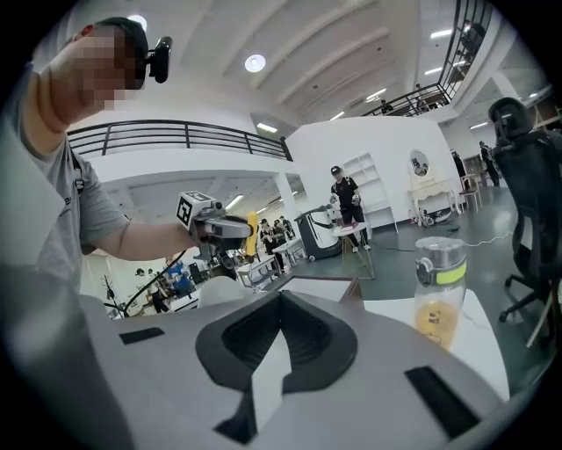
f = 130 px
Query: The spot at pixel 226,180 and the spot at pixel 174,151: which is further from the camera?
Result: The spot at pixel 226,180.
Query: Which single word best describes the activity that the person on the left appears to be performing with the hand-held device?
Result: Grasping
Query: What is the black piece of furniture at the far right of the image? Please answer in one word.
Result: Chair
Query: closer to camera: the spot at pixel 369,295 or the point @ 324,287?
Result: The point @ 324,287.
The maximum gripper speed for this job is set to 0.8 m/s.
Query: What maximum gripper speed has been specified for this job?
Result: The maximum gripper speed is 0.8 m/s.
Query: Looking at this photo, what's the depth of the spot at pixel 282,119? Roughly is fine.
Result: 4.4 m.
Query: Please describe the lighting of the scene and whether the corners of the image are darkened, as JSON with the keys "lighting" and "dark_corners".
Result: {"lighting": "bright indoor", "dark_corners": true}
